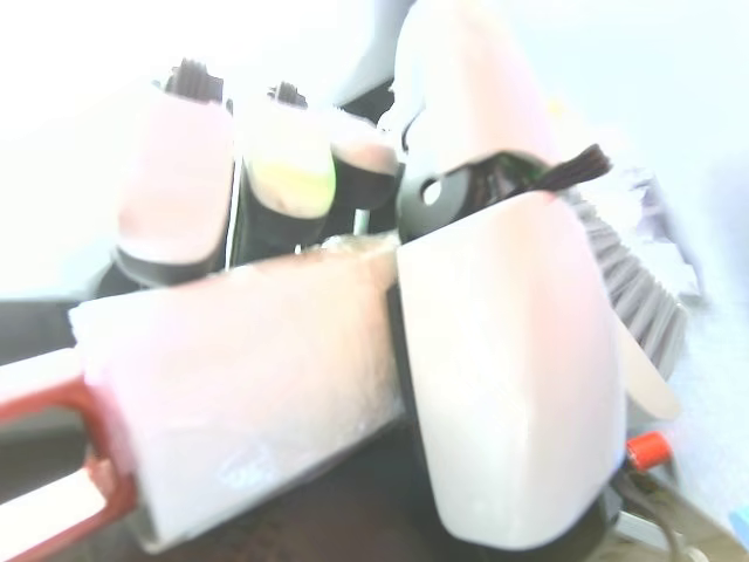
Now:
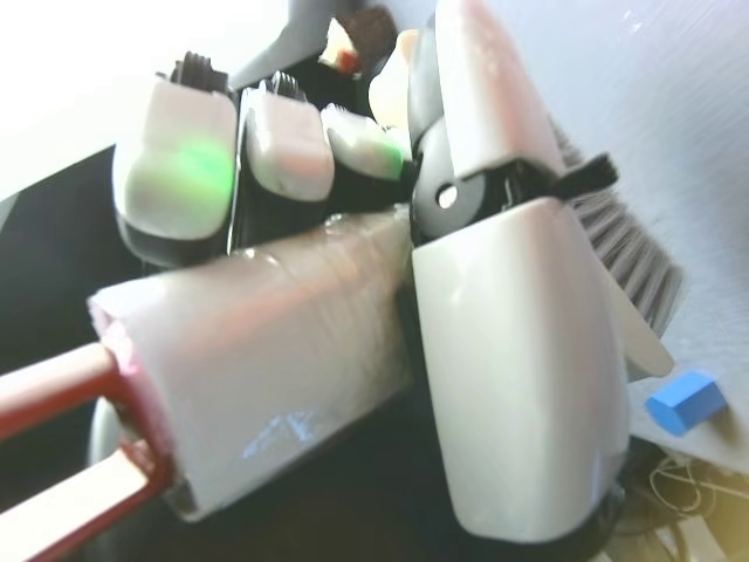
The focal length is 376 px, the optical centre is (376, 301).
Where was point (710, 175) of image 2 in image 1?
out of view
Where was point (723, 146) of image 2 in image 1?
out of view
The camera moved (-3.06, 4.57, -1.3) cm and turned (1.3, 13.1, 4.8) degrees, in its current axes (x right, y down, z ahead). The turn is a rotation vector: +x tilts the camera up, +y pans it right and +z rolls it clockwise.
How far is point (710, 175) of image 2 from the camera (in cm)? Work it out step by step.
Same point in image 1: out of view, so can't triangulate
Estimated depth ≈ 17.7 cm
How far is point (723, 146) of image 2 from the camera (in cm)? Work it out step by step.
Same point in image 1: out of view, so can't triangulate
Estimated depth ≈ 16.5 cm
